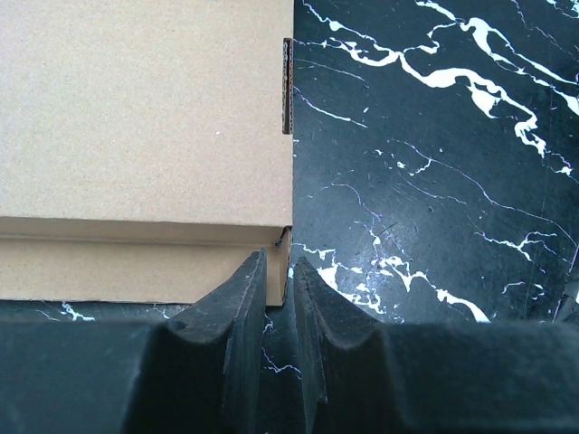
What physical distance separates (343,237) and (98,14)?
0.506 feet

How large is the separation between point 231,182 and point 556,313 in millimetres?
174

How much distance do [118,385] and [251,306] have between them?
64 millimetres

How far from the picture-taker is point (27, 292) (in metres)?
0.155

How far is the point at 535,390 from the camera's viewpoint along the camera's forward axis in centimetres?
3.0

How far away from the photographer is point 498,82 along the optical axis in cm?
20.9

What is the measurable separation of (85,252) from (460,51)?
0.237m

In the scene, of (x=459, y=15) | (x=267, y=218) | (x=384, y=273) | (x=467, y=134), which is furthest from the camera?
(x=459, y=15)

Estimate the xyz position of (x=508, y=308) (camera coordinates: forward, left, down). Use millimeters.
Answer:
(175, -112, 45)

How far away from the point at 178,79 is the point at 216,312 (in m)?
0.113

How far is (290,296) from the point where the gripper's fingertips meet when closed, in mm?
24

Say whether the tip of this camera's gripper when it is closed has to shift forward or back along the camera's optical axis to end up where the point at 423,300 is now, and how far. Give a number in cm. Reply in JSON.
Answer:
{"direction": "forward", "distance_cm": 2.2}

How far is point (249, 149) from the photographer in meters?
0.149

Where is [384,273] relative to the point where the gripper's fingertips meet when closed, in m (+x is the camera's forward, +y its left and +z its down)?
(0.024, -0.052, 0.008)

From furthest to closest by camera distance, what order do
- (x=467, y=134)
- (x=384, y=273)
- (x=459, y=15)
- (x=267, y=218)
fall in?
(x=459, y=15) → (x=467, y=134) → (x=384, y=273) → (x=267, y=218)

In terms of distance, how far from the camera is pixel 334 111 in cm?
19.3

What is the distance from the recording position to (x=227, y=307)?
3.49 inches

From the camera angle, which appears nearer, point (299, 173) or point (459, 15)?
point (299, 173)

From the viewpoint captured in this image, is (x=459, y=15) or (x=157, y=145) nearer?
(x=157, y=145)

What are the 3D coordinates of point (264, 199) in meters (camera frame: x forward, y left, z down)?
(0.145, 0.007, -0.008)

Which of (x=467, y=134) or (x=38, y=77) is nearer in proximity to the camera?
(x=38, y=77)

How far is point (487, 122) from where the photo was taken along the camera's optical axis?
0.660ft

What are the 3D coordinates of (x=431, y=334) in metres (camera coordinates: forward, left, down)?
(0.033, -0.014, 0.011)

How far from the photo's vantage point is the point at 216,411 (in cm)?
6.1

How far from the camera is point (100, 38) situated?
0.156m

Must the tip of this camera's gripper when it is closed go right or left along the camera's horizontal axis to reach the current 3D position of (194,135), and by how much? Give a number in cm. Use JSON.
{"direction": "left", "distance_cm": 3.5}

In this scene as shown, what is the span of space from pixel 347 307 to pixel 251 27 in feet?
0.451
